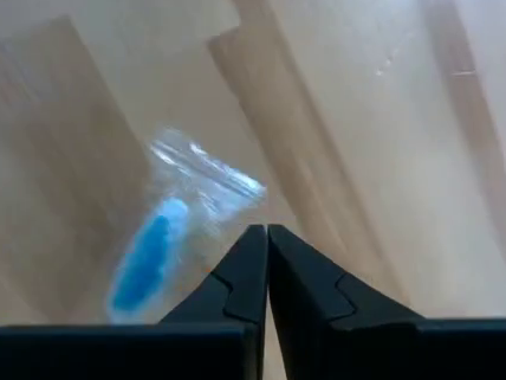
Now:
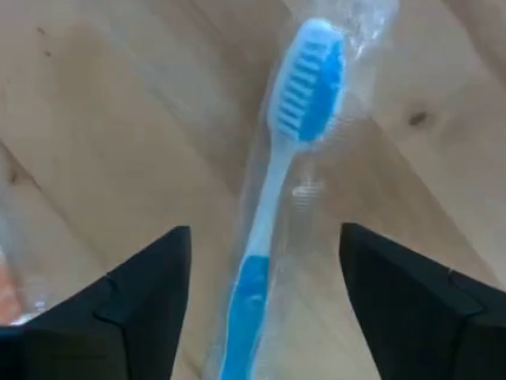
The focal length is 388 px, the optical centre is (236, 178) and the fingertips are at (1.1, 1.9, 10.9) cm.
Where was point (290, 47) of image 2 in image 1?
[145, 222]
